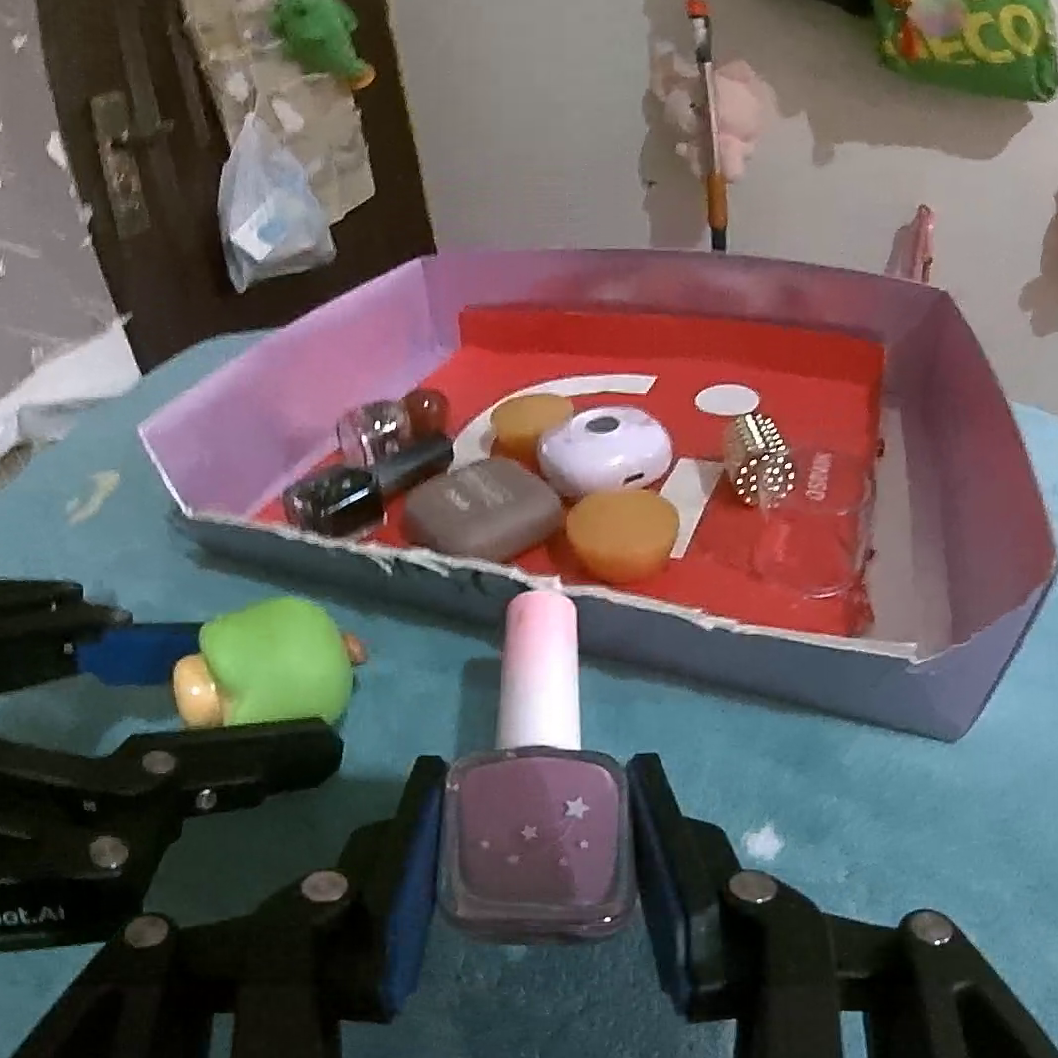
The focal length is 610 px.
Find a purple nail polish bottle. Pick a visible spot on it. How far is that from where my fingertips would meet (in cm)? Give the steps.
Where the fingertips would meet: at (539, 786), depth ≈ 12.9 cm
Purple nail polish bottle: at (533, 842), depth ≈ 10.1 cm
Ahead = object depth - fingertip depth = 10.1 - 12.9 = -2.8 cm
Right of the fingertips ≈ -0.1 cm
Down from the fingertips ≈ 0.3 cm
Distance = sqrt(ahead^2 + right^2 + down^2) = sqrt((-2.8)^2 + (-0.1)^2 + 0.3^2) = 2.8 cm
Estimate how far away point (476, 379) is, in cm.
33.6
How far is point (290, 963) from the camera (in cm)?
6.2
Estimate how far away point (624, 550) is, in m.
0.191
